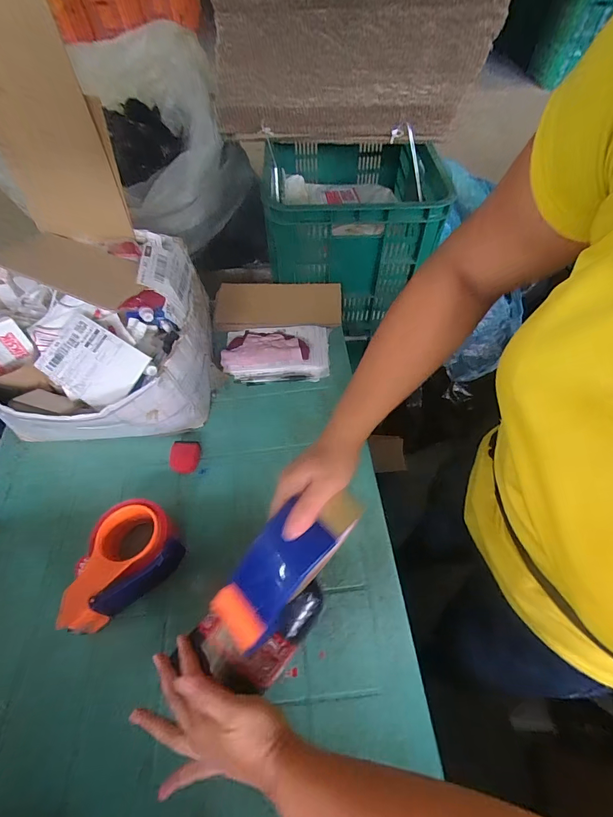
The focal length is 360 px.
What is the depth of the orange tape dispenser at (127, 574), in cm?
48.4
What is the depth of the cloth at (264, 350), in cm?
69.6
